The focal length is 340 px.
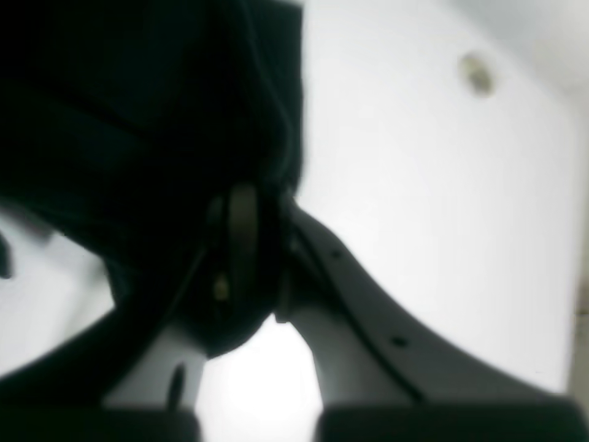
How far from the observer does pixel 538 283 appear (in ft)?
1.441

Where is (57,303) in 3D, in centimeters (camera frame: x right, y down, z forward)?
(-16.5, 5.8, 21.8)

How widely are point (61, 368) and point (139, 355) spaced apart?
11mm

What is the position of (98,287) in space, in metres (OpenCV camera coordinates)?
(-0.142, 0.048, 0.230)

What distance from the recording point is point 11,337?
0.671 feet

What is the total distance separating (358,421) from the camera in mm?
37

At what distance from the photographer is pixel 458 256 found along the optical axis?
0.388m

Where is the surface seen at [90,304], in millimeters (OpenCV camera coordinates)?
(-146, 60, 227)

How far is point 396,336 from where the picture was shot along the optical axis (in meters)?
0.060

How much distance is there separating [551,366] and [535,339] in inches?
1.57

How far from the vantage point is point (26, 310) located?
211 millimetres

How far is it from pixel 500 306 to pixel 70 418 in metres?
0.455

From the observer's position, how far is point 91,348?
53 millimetres

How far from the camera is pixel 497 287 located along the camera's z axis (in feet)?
1.331

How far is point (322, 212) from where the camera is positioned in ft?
1.086

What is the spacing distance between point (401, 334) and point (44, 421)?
0.176ft

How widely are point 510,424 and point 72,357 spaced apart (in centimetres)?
6.1
